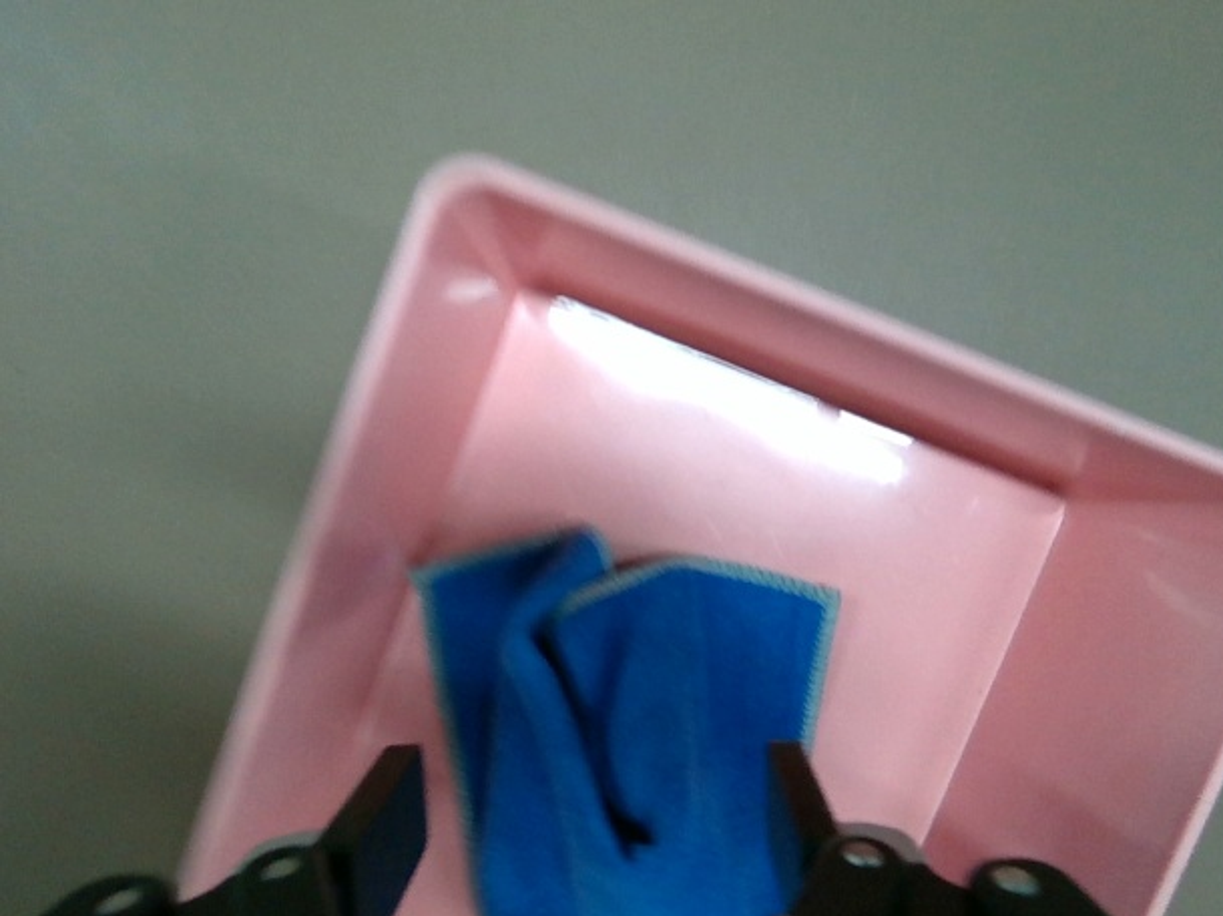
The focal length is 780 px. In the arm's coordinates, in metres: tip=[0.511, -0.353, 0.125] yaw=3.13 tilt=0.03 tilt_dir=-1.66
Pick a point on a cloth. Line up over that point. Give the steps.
Cloth: pixel (617, 702)
Spot straight below the gripper: (610, 646)
Gap right in the image: about 0.002 m
Gap up in the image: about -0.018 m
Image right, in the arm's axes = (cos(yaw), sin(yaw)) = (cos(3.13), sin(3.13)) = (-1.000, 0.012)
Image up, in the arm's axes = (-sin(yaw), cos(yaw)) = (-0.012, -1.000)
Move = gap right * image right + gap up * image up = 0.002 * (-1.000, 0.012) + (-0.018) * (-0.012, -1.000) = (-0.002, 0.018) m
New position = tip + move = (0.511, -0.353) + (-0.002, 0.018) = (0.509, -0.335) m
Length of the move = sqrt((-0.002)^2 + 0.018^2) = 0.018 m
Already lined up (within 0.02 m)? 0.018 < 0.02, so yes
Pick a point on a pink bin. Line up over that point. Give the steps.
Pink bin: pixel (1059, 573)
Spot straight below the gripper: (610, 646)
Gap right in the image: about 0.164 m
Gap up in the image: about 0.015 m
Image right, in the arm's axes = (cos(yaw), sin(yaw)) = (cos(3.13), sin(3.13)) = (-1.000, 0.012)
Image up, in the arm's axes = (-sin(yaw), cos(yaw)) = (-0.012, -1.000)
Move = gap right * image right + gap up * image up = 0.164 * (-1.000, 0.012) + 0.015 * (-0.012, -1.000) = (-0.164, -0.013) m
New position = tip + move = (0.511, -0.353) + (-0.164, -0.013) = (0.347, -0.366) m
Length of the move = sqrt((-0.164)^2 + (-0.013)^2) = 0.165 m
Already lined up (within 0.02 m)? 0.165 >= 0.02, so no
